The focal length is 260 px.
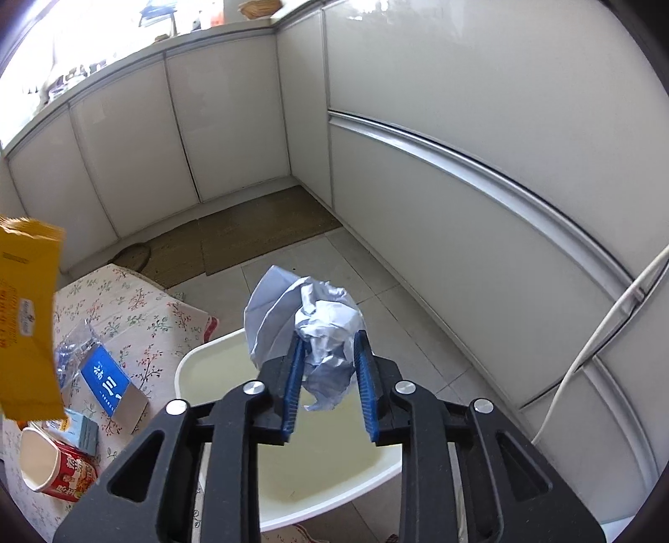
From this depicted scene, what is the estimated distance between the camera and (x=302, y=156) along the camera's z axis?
85.1 centimetres

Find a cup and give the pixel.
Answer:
[46,468]

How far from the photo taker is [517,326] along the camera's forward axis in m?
0.30

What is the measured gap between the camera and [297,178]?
1.00m

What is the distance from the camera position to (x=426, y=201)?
403 mm

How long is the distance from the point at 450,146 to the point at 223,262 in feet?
2.35

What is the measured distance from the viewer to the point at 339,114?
522mm

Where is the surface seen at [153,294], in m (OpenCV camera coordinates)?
(-0.299, 0.030, 0.362)

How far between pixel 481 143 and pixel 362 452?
48.8cm

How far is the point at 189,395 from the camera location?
243 mm

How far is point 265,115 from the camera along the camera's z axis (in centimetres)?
81.1

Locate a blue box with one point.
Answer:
(107, 382)

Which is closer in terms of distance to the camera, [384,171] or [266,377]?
[266,377]

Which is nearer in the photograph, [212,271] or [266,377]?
[266,377]

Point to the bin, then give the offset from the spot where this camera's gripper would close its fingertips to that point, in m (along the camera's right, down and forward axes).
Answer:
[218,359], offset (-0.138, 0.066, 0.154)

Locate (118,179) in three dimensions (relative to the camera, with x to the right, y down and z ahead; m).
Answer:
(-0.782, -0.358, 0.664)

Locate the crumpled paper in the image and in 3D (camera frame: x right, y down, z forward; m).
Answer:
[310, 330], at (-0.008, 0.022, 0.103)

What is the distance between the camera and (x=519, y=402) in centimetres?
32.2

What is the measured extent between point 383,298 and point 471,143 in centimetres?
44.8

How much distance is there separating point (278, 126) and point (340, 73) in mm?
497

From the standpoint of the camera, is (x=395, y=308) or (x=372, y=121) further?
(x=395, y=308)
